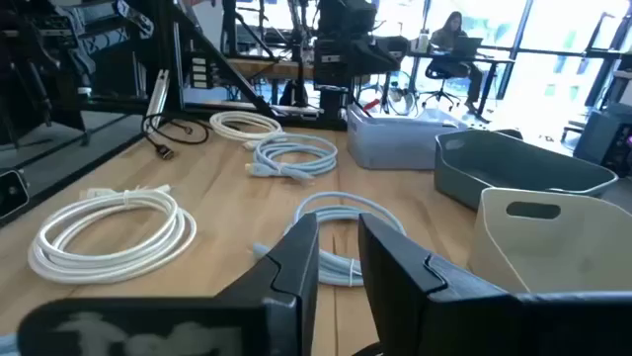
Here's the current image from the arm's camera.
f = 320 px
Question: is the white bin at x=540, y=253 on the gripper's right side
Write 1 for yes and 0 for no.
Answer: 1

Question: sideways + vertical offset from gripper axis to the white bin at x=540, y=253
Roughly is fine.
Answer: right by 24 centimetres, down by 15 centimetres

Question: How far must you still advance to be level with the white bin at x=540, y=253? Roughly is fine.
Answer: 21 centimetres

